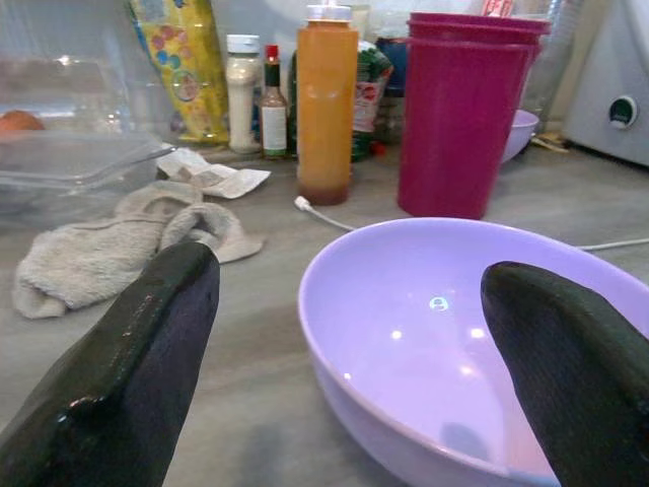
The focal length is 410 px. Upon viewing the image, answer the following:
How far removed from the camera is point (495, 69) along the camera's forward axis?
0.300 metres

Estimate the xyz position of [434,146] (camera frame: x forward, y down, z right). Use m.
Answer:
(0.333, -0.079, 0.086)

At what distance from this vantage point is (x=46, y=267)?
233mm

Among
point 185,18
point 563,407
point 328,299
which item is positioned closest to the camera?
point 563,407

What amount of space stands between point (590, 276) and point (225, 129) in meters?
0.434

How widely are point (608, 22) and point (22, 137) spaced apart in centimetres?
65.7

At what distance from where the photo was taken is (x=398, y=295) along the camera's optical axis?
207 millimetres

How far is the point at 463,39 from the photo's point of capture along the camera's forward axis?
291mm

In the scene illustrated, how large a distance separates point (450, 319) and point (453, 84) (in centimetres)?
18.8

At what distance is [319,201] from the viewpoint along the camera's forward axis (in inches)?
14.80

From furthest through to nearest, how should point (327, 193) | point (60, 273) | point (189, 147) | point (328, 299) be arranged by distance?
point (189, 147) > point (327, 193) > point (60, 273) > point (328, 299)

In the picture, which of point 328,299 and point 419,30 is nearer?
point 328,299

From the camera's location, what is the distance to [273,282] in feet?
0.861

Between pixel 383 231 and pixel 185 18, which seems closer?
pixel 383 231

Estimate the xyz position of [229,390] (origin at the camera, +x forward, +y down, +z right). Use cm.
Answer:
(18.5, 6.5, -4.4)

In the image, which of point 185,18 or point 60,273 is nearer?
point 60,273

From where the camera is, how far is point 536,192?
1.428 ft

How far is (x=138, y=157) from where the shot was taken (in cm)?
33.3

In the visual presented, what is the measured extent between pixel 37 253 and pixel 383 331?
20.7 cm

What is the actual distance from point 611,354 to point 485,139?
29.6cm

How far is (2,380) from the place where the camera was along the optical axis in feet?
0.611

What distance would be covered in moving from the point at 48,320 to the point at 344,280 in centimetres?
16.4

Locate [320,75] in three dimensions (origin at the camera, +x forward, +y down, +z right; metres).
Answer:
(0.329, -0.135, -0.006)
